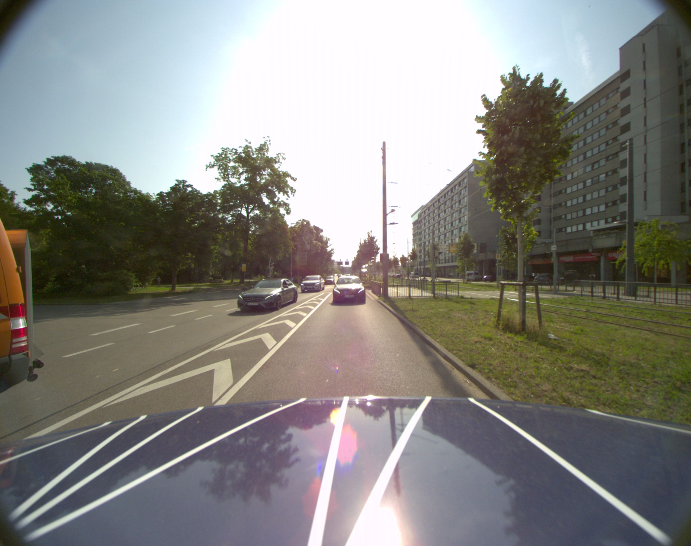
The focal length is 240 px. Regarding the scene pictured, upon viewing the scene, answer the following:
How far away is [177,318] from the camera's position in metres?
10.0

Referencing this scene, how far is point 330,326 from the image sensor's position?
25.8 ft

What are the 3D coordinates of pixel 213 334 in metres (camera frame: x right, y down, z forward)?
(-3.92, 1.74, 7.11)

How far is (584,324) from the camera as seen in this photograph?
7.64 m

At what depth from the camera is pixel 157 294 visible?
72.1 feet

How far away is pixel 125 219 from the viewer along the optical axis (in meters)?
21.2

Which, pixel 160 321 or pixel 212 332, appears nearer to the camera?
pixel 212 332

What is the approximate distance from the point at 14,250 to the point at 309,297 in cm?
1504

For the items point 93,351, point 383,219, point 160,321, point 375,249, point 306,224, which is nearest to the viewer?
point 93,351

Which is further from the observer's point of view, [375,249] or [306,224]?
[306,224]

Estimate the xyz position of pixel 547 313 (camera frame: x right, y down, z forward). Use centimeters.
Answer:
(782, 149, 948)

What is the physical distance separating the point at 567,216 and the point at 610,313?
58043 millimetres

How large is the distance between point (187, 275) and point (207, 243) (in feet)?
152

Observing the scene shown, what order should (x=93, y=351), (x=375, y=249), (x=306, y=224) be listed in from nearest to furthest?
(x=93, y=351)
(x=375, y=249)
(x=306, y=224)

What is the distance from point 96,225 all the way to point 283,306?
68.0ft

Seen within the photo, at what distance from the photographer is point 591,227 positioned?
39673 millimetres

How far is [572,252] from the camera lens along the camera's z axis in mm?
40526

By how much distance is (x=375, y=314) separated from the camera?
9604 millimetres

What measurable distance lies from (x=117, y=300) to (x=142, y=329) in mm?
14641

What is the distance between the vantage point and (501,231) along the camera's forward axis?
23.2m

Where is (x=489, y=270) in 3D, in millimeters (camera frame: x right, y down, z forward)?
(40947, -1600, 69608)

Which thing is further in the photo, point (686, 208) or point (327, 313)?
point (686, 208)

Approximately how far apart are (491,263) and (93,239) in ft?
261
